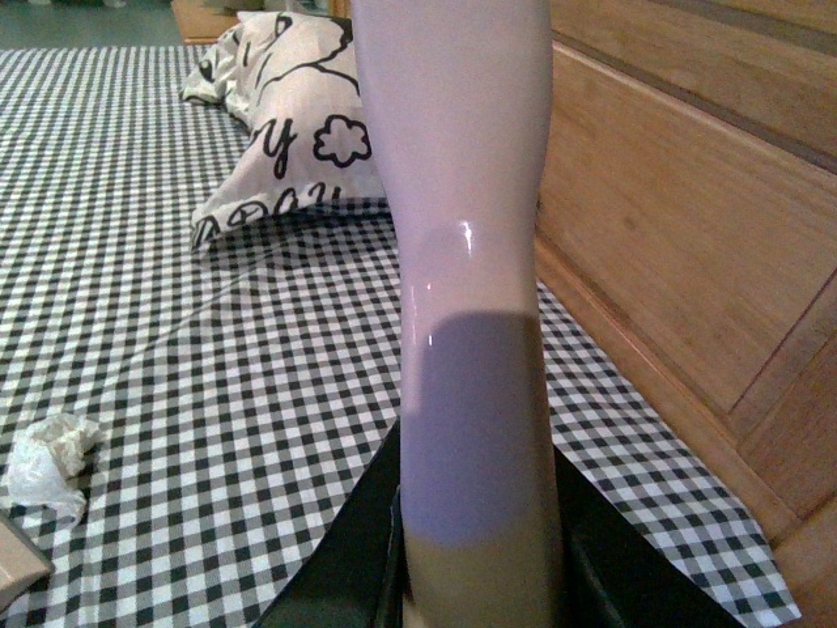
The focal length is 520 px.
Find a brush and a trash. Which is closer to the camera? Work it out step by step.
Brush: pixel (464, 262), depth ~ 8.0 cm
Trash: pixel (51, 466), depth ~ 36.2 cm
Compare the depths: 8.0 < 36.2
Closer: brush
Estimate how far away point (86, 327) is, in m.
0.490
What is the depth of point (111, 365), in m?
0.458
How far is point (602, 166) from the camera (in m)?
0.512
